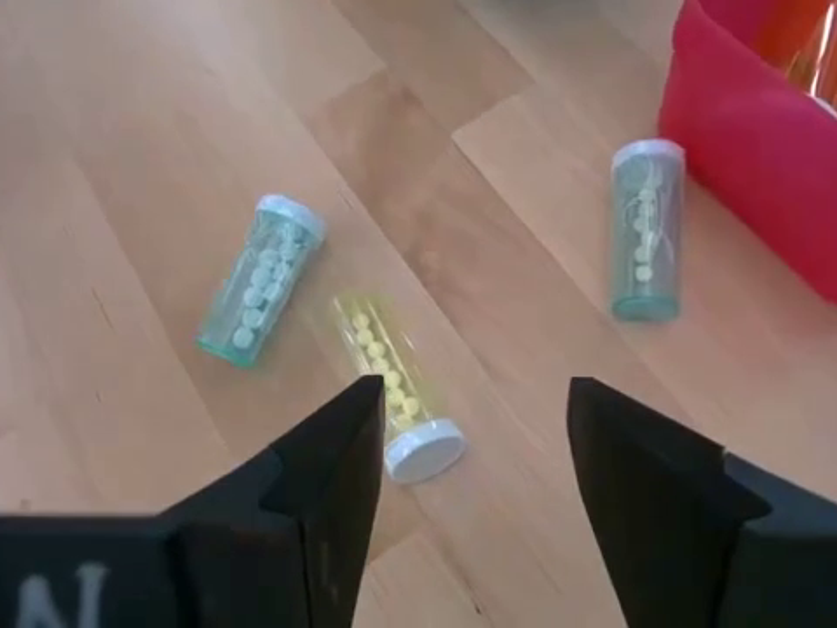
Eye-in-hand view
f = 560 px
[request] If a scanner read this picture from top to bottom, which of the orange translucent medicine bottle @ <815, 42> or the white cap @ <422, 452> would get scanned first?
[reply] the orange translucent medicine bottle
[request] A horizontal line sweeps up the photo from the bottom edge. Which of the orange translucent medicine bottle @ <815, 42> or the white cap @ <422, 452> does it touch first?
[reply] the white cap
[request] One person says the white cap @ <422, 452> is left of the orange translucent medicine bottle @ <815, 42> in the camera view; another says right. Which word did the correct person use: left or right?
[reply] left
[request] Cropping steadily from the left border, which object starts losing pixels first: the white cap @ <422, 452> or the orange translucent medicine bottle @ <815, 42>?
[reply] the white cap
